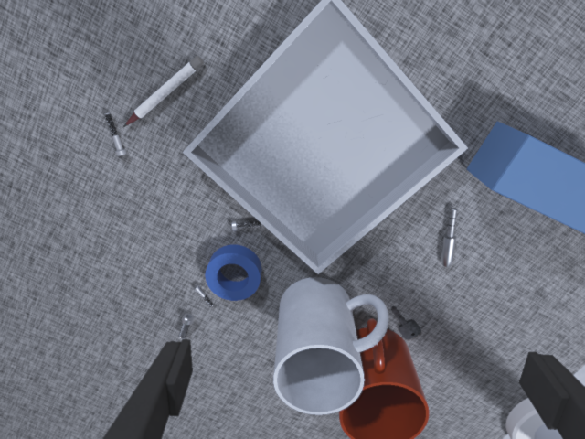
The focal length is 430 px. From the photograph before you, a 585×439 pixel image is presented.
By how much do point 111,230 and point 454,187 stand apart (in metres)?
0.342

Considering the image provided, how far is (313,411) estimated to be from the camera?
0.385m

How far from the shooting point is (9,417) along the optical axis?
0.542 metres

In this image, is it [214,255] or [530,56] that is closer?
[530,56]

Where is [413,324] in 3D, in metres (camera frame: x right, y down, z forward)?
(0.132, 0.114, 0.470)

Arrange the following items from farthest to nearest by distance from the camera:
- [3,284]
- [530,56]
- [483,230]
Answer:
[3,284] → [483,230] → [530,56]

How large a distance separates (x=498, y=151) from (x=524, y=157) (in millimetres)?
28

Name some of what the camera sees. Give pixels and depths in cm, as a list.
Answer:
- bolt (245, 225): 42.4 cm
- plug (449, 240): 42.1 cm
- tray (325, 138): 39.3 cm
- block (532, 175): 34.3 cm
- mug (327, 326): 37.8 cm
- pen (165, 89): 37.3 cm

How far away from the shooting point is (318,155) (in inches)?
15.70

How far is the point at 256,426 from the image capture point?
540 millimetres

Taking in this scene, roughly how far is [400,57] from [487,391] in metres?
0.395

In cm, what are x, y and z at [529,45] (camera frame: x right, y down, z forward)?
(19.8, -14.6, 36.1)

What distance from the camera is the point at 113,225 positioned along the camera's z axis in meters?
0.435

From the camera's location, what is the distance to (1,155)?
1.340 feet

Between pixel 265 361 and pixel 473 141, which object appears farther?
pixel 265 361

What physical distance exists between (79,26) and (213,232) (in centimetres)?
21.4

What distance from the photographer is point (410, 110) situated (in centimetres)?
38.1

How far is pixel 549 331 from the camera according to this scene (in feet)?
1.556
